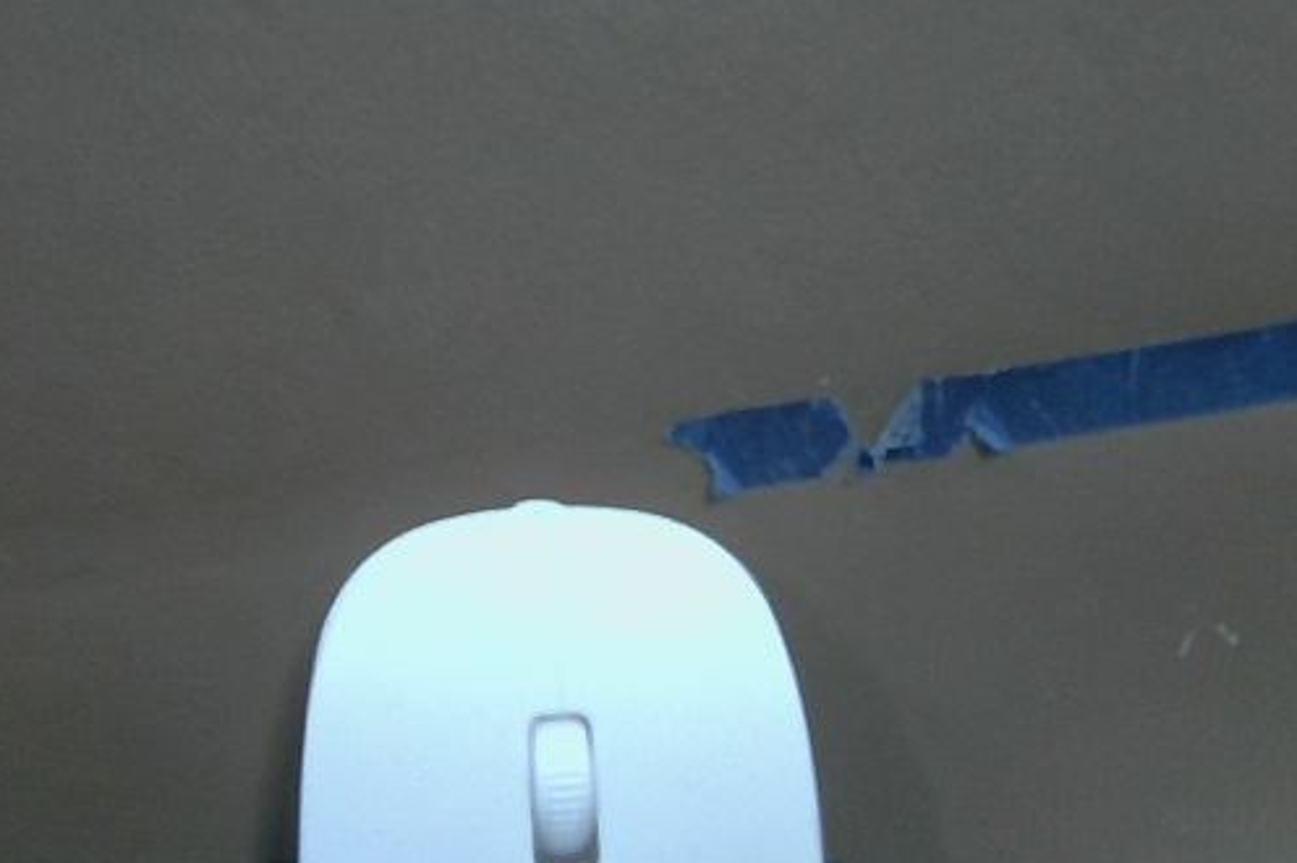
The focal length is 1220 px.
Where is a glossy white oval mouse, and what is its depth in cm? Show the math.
Position in the image: (555, 702)
Endpoints: (309, 696), (798, 696)
Size in pixels = 798 - 309 = 489 px
Real size ≈ 5.4 cm
Depth = focal length · real size / size in pixels = 1220 · 5.4 / 489 = 13.5 cm
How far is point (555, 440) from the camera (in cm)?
14.8
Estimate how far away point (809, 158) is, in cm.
14.8
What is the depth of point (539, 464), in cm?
14.8
